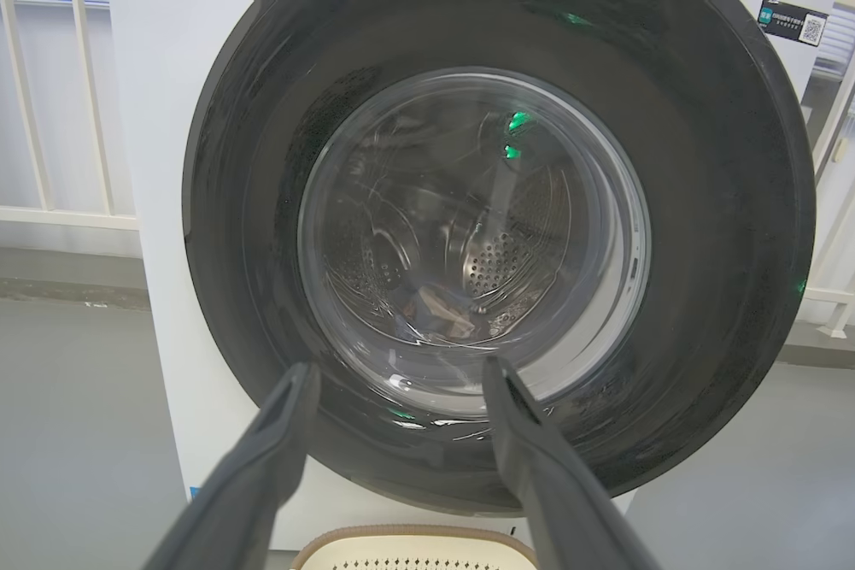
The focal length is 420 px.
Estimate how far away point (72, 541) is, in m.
0.524
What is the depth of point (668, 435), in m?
0.329
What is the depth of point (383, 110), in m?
0.335
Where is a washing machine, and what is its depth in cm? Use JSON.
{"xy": [457, 180], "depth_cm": 37.7}
